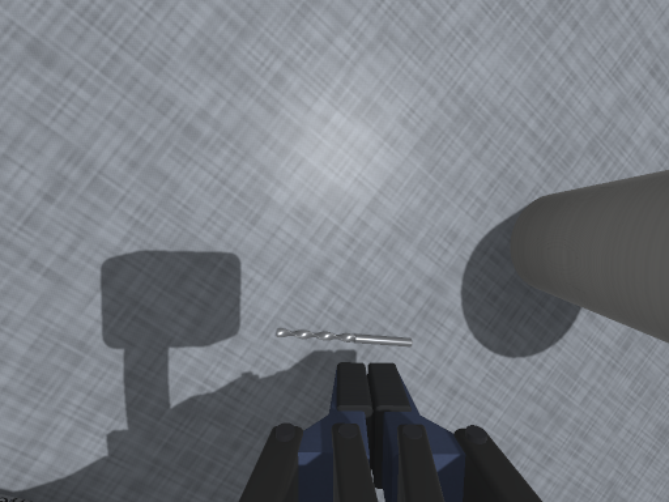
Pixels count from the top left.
| camera range to the point at column 595, row 5 | 14.7cm. |
| viewer distance to the point at column 557, row 310 | 16.1cm. |
| closer one (the point at column 606, row 58, the point at column 73, row 58) | The point at column 73, row 58. |
| shallower of the point at column 153, row 269 and the point at column 665, row 123 | The point at column 153, row 269. |
| the point at column 167, row 339 depth value | 12.5cm. |
| estimated 3D distance, the point at column 665, row 123 to the point at column 167, row 339 | 26.0cm. |
| the point at column 606, row 58 ↔ the point at column 595, row 5 distance | 2.4cm. |
